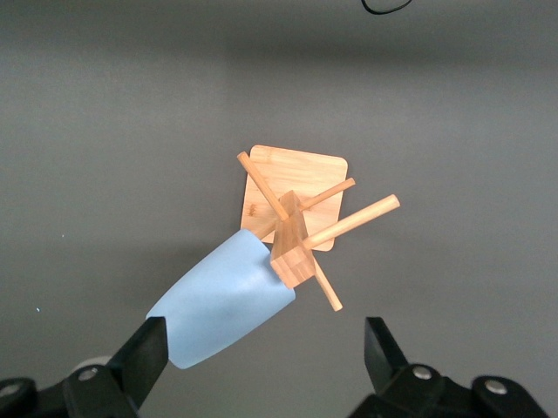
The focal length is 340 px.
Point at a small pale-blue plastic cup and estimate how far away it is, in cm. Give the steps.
Position in the image: (233, 291)
Opposite edges: (191, 268), (243, 336)
Apparent span = sqrt((243 - 191)**2 + (336 - 268)**2) = 86 px
Physical span ~ 6.9 cm
Distance from the camera = focal length * physical span / apparent span = 340 * 6.9 / 86 = 27.3 cm
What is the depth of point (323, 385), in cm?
63.9
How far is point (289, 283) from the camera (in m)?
0.247
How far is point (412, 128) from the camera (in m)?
0.564
